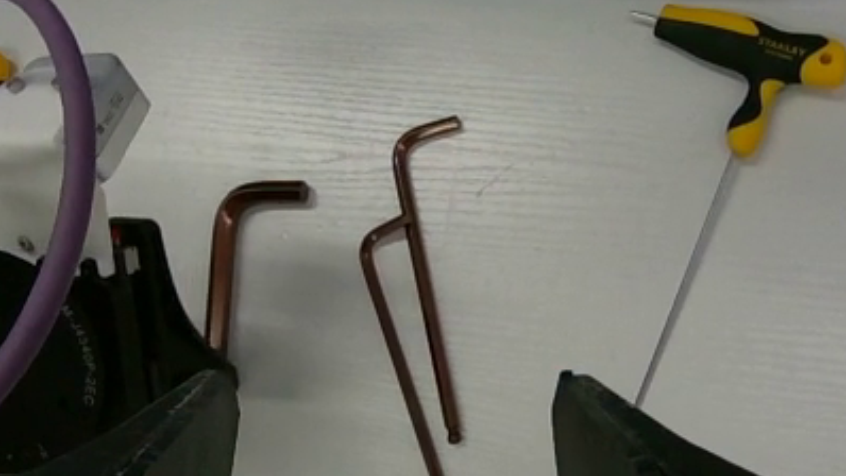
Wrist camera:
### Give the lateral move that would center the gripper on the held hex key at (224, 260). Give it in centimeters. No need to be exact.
My estimate is 8 centimeters left.

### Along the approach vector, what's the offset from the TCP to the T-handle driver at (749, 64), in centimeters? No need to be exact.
Estimated 20 centimeters.

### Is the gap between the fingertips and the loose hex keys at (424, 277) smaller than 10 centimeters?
no

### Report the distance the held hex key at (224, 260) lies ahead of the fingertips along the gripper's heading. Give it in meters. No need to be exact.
Still 0.19 meters.

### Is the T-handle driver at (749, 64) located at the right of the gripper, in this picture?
yes

